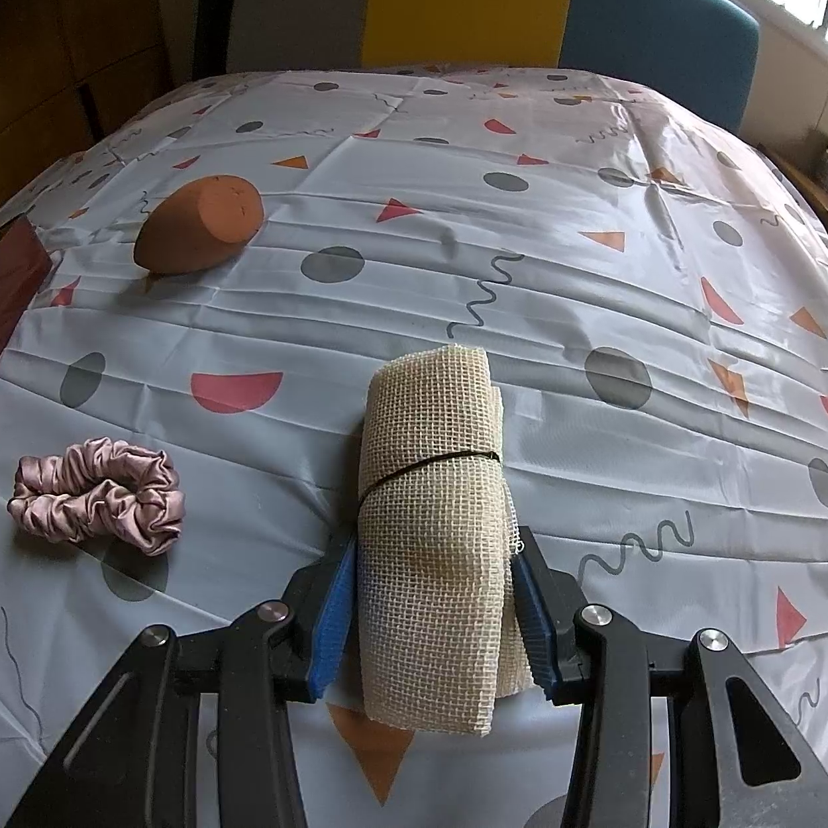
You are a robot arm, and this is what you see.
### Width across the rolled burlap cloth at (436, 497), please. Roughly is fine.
It's about 4 centimeters across.

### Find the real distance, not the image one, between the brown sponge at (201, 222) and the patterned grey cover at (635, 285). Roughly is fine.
Roughly 22 centimeters in a straight line.

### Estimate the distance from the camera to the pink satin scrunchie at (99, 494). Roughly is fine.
10 centimeters.

